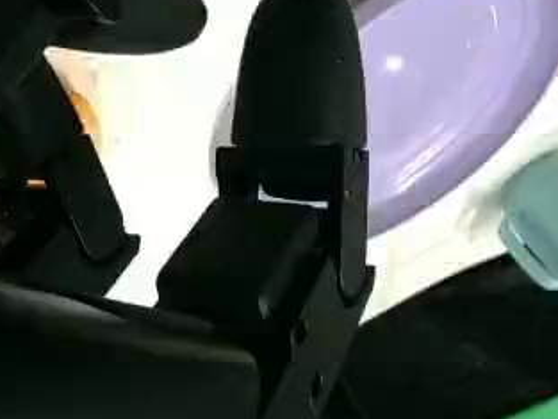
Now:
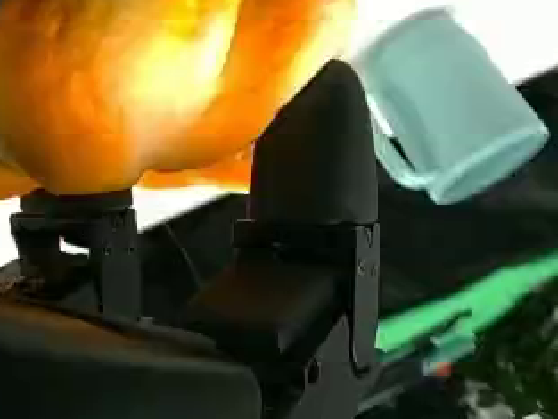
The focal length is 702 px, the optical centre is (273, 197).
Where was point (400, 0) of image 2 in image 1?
[525, 151]
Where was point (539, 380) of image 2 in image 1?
out of view
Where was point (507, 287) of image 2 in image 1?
out of view
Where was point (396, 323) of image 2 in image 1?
out of view
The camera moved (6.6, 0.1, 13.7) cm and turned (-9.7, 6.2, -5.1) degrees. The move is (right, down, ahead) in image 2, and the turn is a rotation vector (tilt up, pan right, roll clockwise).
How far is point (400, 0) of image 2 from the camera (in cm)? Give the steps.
Match in image 1: (525, 151)
Lens distortion: small
Corrected for the turn = (525, 151) rotated by (9.7, -6.2, 5.1) degrees = (455, 52)
Parallax in x = 455 - 400 = 55 px
Pixels from centre = 455 - 273 = 182 px
Depth = (focal length * move right - pixels from centre * move ahead) / parallax = (702 * 6.6 - 182 * 13.7) / 55 = (4633.2 - 2493.4) / 55 = 2139.8 / 55 = 38.9 cm
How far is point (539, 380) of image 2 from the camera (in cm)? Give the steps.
Match in image 1: out of view, so can't triangulate
Estimated depth ~ 397.5 cm
